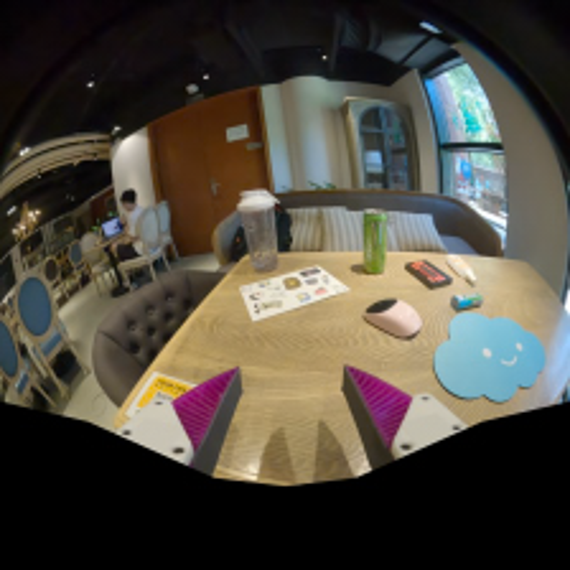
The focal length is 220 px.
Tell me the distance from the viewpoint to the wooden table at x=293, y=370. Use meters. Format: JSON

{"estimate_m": 0.30}

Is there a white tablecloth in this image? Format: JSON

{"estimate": false}

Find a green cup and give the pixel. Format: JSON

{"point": [375, 243]}

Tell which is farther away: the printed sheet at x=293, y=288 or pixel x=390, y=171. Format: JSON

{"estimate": "pixel x=390, y=171"}

